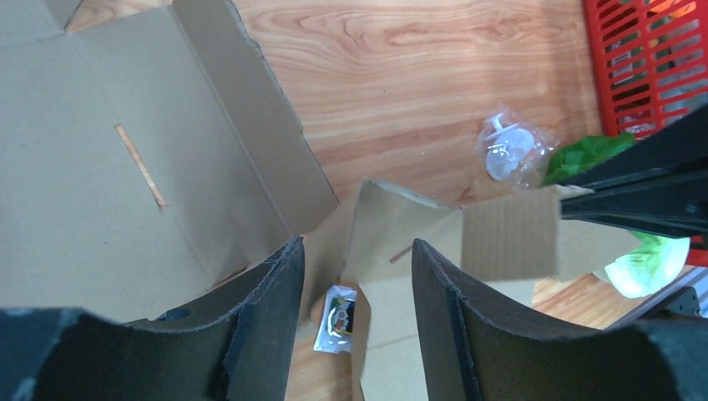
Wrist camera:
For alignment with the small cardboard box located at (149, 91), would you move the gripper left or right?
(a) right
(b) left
b
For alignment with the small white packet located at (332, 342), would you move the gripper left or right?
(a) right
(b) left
b
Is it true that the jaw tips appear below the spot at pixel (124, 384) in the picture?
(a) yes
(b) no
b
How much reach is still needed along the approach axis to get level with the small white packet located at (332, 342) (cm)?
1.0 cm
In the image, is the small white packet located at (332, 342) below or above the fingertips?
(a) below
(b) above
a
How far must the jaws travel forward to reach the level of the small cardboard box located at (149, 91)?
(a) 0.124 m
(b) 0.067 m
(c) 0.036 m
a
